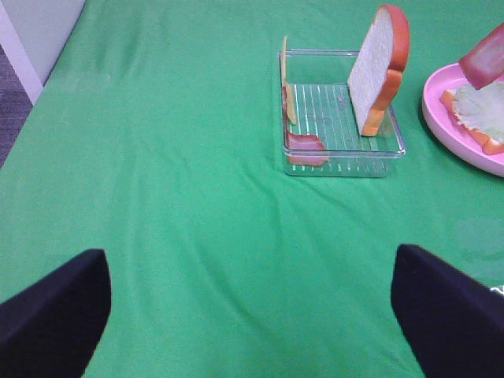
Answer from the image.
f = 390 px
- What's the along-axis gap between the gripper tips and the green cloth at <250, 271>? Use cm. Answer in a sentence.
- I'd say 22.2 centimetres.
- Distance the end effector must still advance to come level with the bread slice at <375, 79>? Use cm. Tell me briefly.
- About 36.8 centimetres, forward only.
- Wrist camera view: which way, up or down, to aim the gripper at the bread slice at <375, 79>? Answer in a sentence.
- I'd say up.
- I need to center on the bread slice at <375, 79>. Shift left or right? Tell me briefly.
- Right, as far as I can tell.
